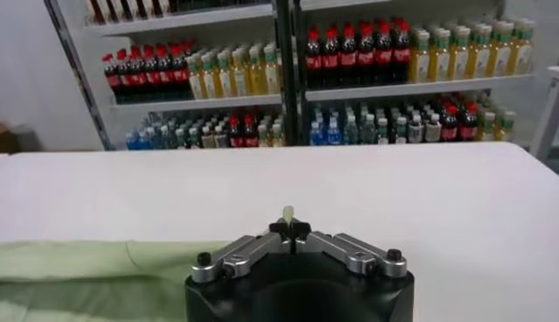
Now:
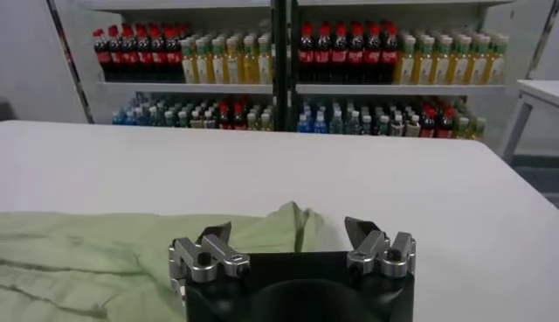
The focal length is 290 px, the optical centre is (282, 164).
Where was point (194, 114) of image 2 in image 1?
[204, 129]
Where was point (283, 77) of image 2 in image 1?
[291, 85]
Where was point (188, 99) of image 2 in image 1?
[198, 115]
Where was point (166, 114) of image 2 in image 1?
[177, 132]
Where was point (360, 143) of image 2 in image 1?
[375, 153]
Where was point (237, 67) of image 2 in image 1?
[244, 79]
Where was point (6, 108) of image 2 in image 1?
[32, 135]
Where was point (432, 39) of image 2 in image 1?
[448, 32]
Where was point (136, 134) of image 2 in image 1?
[138, 159]
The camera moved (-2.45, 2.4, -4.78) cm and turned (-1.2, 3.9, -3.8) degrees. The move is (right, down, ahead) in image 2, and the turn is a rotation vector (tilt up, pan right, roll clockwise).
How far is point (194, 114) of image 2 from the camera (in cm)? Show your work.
Same point in image 1: (204, 129)
Lens distortion: small
Without the rotation = (204, 129) rotated by (1.2, -3.9, 3.8) degrees = (185, 116)
Shift in x = 185 - 194 = -9 px, too small to triangulate
Depth by eye ~ 145.4 cm
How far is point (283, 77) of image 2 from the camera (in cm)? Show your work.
Same point in image 1: (291, 85)
Lens distortion: small
Without the rotation = (291, 85) rotated by (1.2, -3.9, 3.8) degrees = (277, 79)
Shift in x = 277 - 283 = -6 px, too small to triangulate
Depth by eye ~ 121.3 cm
